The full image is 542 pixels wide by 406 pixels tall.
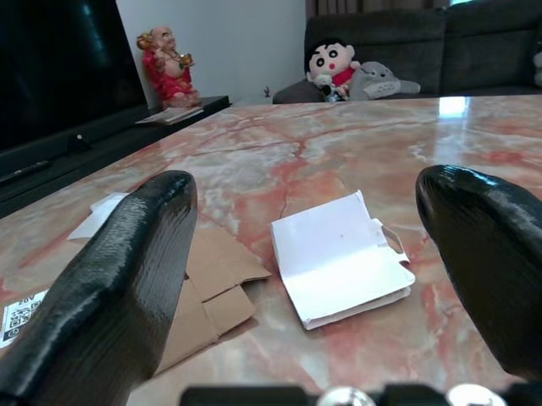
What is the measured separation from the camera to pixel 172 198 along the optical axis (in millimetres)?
79

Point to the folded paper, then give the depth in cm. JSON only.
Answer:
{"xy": [339, 255], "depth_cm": 27.8}

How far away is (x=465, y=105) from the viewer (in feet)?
2.111

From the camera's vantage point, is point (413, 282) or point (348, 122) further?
point (348, 122)

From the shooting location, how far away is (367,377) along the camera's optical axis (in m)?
0.196

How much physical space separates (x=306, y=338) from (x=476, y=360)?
0.099m

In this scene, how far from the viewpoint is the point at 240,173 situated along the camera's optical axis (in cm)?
49.8

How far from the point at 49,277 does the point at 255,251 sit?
204 millimetres

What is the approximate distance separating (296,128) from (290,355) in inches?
19.74

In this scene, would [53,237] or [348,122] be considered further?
[348,122]

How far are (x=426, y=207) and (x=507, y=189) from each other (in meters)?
0.025

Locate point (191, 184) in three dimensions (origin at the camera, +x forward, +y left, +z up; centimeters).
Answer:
(9.3, 2.1, 0.4)

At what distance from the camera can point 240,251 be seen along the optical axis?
12.72 inches

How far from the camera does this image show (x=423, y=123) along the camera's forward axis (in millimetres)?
586

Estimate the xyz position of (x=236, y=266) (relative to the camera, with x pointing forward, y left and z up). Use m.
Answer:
(0.304, 0.028, -0.060)

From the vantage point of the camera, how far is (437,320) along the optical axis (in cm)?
22.4

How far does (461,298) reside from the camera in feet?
0.283

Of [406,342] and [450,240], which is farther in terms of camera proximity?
[406,342]
